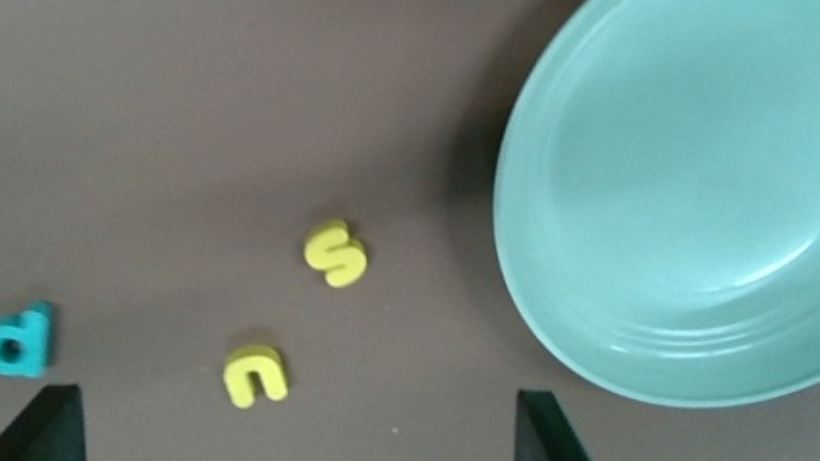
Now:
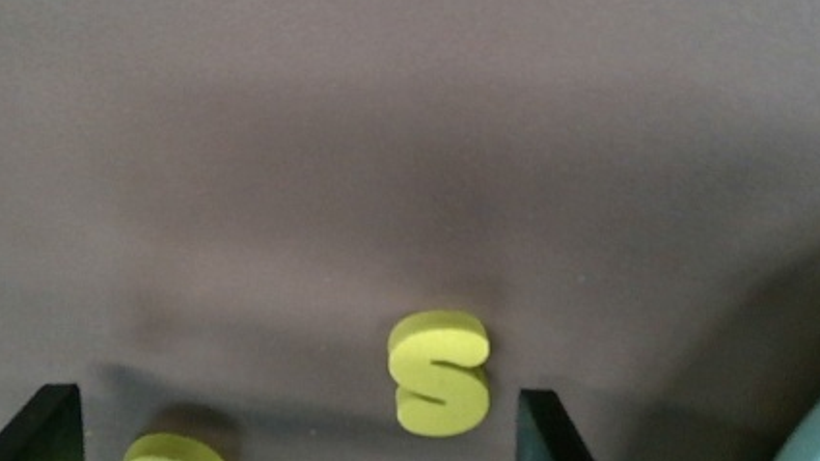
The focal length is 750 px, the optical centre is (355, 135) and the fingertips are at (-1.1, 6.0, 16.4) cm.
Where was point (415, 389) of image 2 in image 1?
[327, 266]
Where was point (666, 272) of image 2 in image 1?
[407, 152]
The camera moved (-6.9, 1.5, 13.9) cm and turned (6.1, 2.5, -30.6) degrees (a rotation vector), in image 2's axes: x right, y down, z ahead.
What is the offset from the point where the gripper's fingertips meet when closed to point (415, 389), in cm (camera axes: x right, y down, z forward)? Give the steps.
Match in image 1: (327, 266)
Lens distortion: small
Without the rotation = (327, 266) rotated by (-6.1, -2.5, 30.6) degrees = (209, 305)
Disparity in x = 209 − 415 = -206 px
Pixels from centre = 209 − 355 = -146 px
Depth = (focal length × move right − pixels from centre × move ahead) ÷ disparity = (750 × (-6.9) − (-146) × 13.9) ÷ (-206) = (-5175 − (-2029.4)) ÷ (-206) = -3145.6 ÷ (-206) = 15.3 cm
Right of the camera = (x − centre x) × depth ÷ focal length = (415 − 355) × 15.3 ÷ 750 = 1.2 cm
Down from the camera = (y − centre y) × depth ÷ focal length = (389 − 135) × 15.3 ÷ 750 = 5.2 cm
Offset = (right, down, depth) − fingertips = (1.2, 5.2, 15.3) − (-1.1, 6.0, 16.4) = (2.3, -0.8, -1.1) cm
Between the fingers? maybe
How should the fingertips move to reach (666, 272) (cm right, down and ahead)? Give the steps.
Match in image 1: (407, 152)
Lens distortion: small
Without the rotation = (407, 152) rotated by (-6.1, -2.5, 30.6) degrees = (339, 244)
Disparity in x = 339 − 666 = -327 px
Pixels from centre = 339 − 355 = -16 px
Depth = (focal length × move right − pixels from centre × move ahead) ÷ disparity = (750 × (-6.9) − (-16) × 13.9) ÷ (-327) = (-5175 − (-222.4)) ÷ (-327) = -4952.6 ÷ (-327) = 15.1 cm
Right of the camera = (x − centre x) × depth ÷ focal length = (666 − 355) × 15.1 ÷ 750 = 6.3 cm
Down from the camera = (y − centre y) × depth ÷ focal length = (272 − 135) × 15.1 ÷ 750 = 2.8 cm
Offset = (right, down, depth) − fingertips = (6.3, 2.8, 15.1) − (-1.1, 6.0, 16.4) = (7.4, -3.2, -1.3) cm
Between the fingers? no
